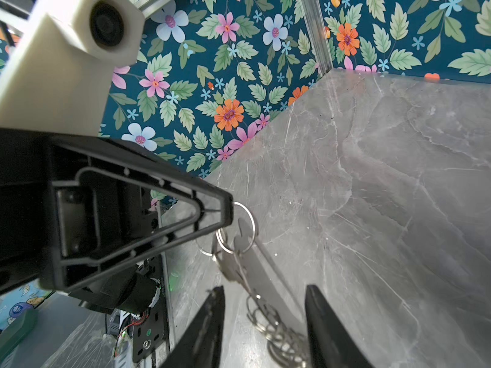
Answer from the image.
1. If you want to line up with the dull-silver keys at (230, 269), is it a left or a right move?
left
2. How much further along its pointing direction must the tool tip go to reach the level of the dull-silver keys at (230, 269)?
0.218 metres
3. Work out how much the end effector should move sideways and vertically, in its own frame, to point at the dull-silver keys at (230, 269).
left: 0.061 metres, down: 0.237 metres
